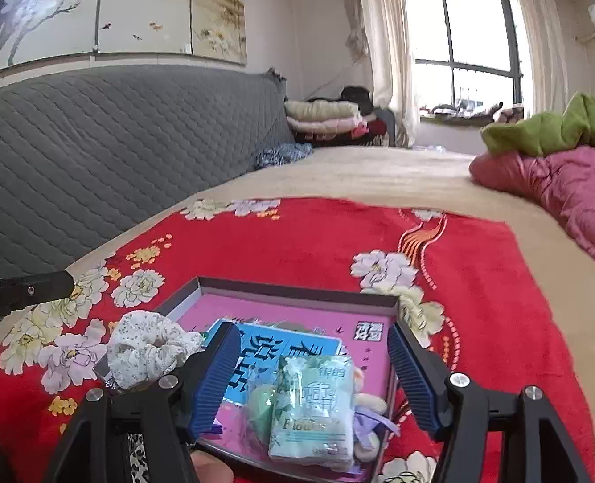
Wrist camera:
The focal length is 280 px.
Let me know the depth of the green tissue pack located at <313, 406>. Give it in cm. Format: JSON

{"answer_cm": 15.1}

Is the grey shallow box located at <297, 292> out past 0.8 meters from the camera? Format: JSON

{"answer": false}

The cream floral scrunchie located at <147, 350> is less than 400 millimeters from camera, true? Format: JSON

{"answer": true}

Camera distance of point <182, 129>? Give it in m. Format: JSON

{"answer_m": 0.941}

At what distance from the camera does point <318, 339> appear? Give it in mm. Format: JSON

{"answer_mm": 294}

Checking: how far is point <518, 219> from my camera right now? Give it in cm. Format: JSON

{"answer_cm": 52.2}

